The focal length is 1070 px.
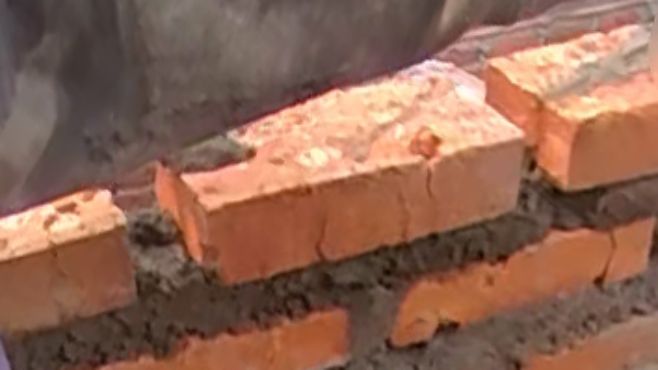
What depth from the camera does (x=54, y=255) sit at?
438mm

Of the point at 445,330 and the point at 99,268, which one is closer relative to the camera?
the point at 99,268

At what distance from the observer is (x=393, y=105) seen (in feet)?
1.844

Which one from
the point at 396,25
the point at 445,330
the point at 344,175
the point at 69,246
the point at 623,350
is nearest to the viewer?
the point at 396,25

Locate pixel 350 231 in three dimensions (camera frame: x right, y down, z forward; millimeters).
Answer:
(10, 22, 502)

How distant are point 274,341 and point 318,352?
0.029 metres

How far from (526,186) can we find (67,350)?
253 mm

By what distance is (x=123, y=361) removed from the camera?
0.479 meters

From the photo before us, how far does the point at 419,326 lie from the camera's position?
55.6 cm

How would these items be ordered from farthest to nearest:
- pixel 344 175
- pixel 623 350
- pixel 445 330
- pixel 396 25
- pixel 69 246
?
pixel 623 350 > pixel 445 330 > pixel 344 175 > pixel 69 246 > pixel 396 25

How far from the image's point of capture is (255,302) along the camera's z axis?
1.639 feet

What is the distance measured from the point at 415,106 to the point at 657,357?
0.229 metres

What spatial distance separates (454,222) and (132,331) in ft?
0.546

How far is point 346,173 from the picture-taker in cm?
49.3

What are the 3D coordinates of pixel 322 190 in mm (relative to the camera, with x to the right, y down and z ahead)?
(-3, 3, 484)

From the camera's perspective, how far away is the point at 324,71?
356 mm

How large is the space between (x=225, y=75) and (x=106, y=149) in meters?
0.047

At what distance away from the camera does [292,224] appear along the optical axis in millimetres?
484

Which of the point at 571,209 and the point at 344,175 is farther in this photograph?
the point at 571,209

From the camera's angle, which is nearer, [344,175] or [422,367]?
[344,175]

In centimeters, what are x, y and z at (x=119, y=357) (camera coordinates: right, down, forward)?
(-9.3, 7.7, 47.8)

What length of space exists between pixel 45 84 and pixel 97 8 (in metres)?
0.035

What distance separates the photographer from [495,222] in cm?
54.9
